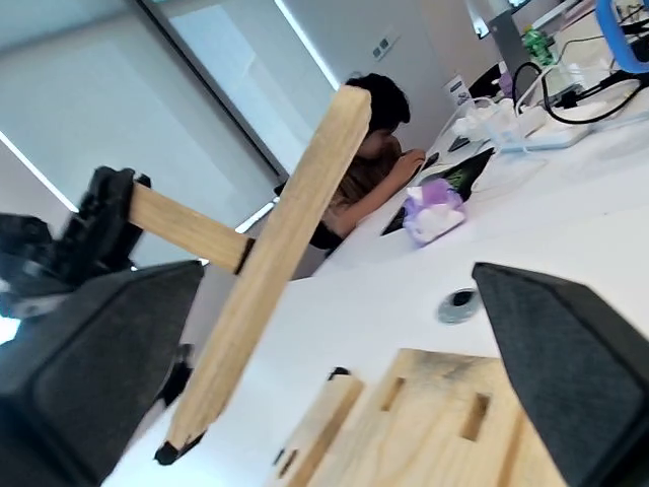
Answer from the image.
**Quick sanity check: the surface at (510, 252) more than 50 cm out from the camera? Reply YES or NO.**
NO

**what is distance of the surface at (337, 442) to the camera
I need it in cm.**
28.1

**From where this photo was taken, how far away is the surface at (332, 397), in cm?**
34.3

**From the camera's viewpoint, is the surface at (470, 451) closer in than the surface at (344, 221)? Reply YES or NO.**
YES

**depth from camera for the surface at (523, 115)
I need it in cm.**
57.8

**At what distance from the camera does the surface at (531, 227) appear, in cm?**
38.8

